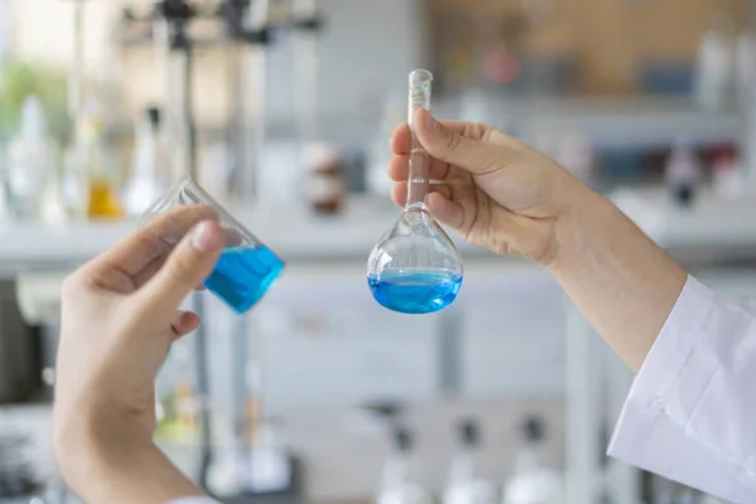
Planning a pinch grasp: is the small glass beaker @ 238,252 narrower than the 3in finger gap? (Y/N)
Y
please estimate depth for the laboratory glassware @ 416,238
Close to 33.8in.
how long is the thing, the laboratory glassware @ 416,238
It's 5.5in long.
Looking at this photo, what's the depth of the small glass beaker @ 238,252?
Somewhere near 33.5in.
